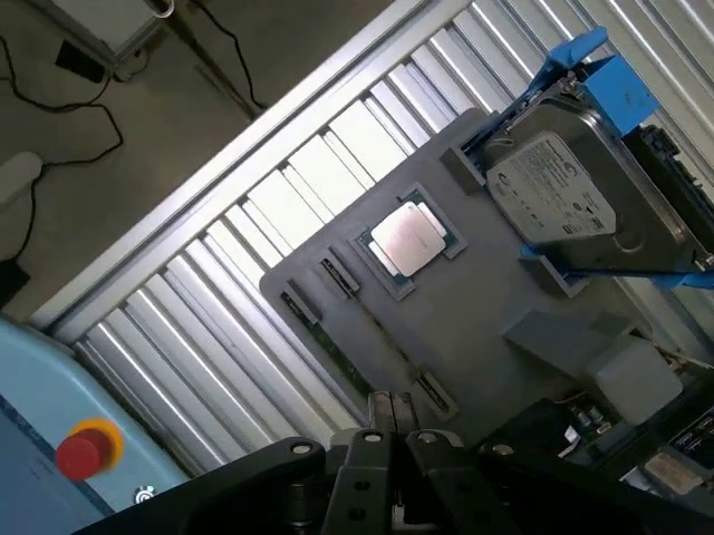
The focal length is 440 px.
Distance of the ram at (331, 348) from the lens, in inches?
It's roughly 12.3 in from the lens.
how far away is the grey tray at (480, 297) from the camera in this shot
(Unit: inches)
Somewhere near 12.6 in.
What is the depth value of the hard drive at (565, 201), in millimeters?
Somewhere near 228 mm.
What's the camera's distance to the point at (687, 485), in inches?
Maybe 10.9 in.
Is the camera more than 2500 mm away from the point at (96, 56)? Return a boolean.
false
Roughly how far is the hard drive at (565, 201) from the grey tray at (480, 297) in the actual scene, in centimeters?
Straight line: 10.8 cm.
